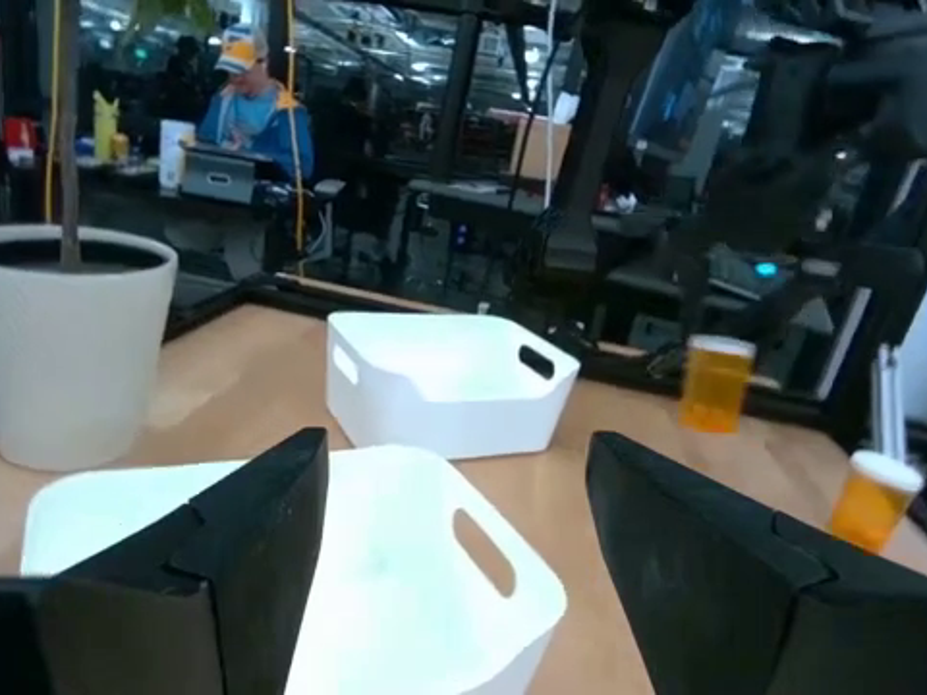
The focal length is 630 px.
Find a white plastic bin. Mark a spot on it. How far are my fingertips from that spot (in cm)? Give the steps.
Where the fingertips would meet: pixel (463, 463), depth ≈ 11.0 cm
White plastic bin: pixel (414, 402), depth ≈ 45.9 cm
Forward = object depth - fingertip depth = 45.9 - 11.0 = 34.9 cm
Right of the fingertips ≈ -0.4 cm
Down from the fingertips ≈ 1.6 cm
Total distance = sqrt(forward^2 + right^2 + down^2) = sqrt(34.9^2 + (-0.4)^2 + 1.6^2) = 34.9 cm
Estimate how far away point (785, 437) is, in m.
0.676
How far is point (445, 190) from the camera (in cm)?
137.2
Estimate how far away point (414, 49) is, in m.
2.933
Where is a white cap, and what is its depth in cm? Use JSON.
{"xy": [895, 473], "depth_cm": 46.4}
